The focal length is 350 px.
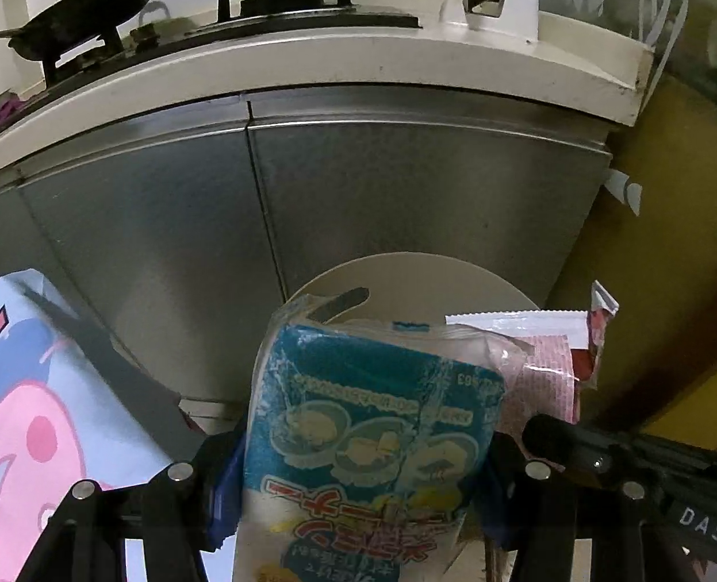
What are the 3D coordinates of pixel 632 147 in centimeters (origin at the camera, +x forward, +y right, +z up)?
(27.3, 29.6, 16.0)

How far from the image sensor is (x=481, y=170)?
1.053 ft

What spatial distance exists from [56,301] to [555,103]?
493 millimetres

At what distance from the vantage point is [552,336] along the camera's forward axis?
142 mm

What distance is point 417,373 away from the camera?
0.277 ft

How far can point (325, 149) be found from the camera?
0.313 meters

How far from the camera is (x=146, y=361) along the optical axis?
621 millimetres

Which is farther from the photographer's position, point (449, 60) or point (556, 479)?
point (449, 60)

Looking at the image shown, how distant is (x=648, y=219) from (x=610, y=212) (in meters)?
0.065

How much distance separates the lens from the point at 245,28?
273 mm

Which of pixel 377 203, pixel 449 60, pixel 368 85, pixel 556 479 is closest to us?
pixel 556 479

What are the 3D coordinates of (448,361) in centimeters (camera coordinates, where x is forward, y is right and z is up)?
(8.4, 2.2, -1.7)

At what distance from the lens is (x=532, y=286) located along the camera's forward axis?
43.2cm

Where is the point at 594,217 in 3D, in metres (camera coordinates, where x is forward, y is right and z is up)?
(0.359, 0.291, 0.095)

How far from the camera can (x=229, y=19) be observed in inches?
14.69

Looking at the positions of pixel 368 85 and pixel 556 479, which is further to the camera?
pixel 368 85

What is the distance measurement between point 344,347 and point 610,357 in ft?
1.300

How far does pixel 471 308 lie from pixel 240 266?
0.937 feet

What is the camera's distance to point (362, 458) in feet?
0.271

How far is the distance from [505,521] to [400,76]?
0.295m

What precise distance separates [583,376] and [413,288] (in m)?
0.171

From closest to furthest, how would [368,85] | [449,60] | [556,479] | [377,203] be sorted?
[556,479], [449,60], [368,85], [377,203]

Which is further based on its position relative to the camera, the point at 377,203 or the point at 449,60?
the point at 377,203
